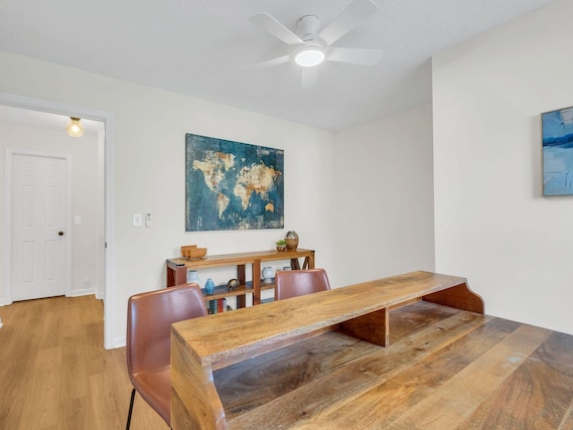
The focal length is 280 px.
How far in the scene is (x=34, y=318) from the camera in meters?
3.11

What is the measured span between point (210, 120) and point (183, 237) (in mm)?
1299

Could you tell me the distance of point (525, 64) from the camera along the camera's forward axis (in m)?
1.86

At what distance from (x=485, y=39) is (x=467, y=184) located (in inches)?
39.1

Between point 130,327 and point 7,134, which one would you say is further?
point 7,134

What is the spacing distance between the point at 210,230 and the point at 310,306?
2162 millimetres

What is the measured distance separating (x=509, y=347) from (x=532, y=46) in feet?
6.01

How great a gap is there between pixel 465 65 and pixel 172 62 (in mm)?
2231

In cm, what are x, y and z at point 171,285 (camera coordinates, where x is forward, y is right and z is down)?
(267, -111, 68)

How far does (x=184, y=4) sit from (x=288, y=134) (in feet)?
7.20

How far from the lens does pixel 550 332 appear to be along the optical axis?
1.28 metres

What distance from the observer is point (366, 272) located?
3.81m

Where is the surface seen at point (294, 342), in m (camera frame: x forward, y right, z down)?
(1.14, 0.03, 0.52)

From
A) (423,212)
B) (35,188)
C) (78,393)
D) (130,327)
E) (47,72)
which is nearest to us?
(130,327)

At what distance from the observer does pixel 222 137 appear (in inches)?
123

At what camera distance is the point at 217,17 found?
5.76 feet

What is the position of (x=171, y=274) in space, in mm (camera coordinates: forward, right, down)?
(2691, -1118, 576)

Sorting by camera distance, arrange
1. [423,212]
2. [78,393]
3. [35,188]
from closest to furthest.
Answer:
[78,393]
[423,212]
[35,188]

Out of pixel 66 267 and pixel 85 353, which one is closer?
pixel 85 353

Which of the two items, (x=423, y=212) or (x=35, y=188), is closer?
(x=423, y=212)

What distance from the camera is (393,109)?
11.0ft

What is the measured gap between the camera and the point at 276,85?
2699 mm

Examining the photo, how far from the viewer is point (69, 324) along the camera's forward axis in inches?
117
